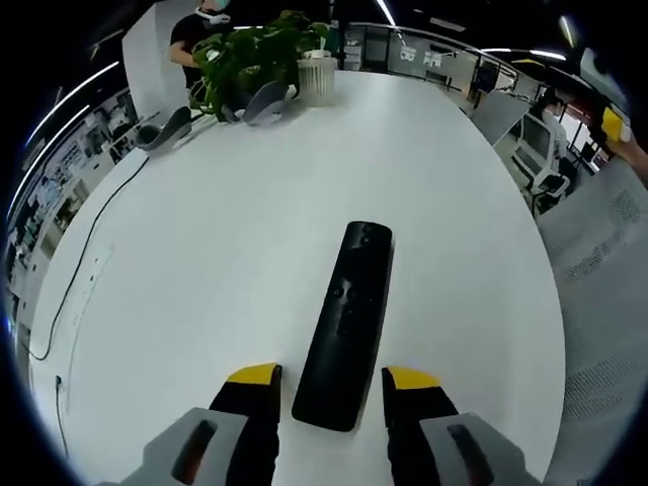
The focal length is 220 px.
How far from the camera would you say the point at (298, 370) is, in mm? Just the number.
123
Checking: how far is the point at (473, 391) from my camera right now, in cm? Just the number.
10.7
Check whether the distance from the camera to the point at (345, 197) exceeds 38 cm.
No.
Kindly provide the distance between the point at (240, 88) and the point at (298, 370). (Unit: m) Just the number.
0.508
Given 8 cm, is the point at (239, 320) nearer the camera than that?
No.
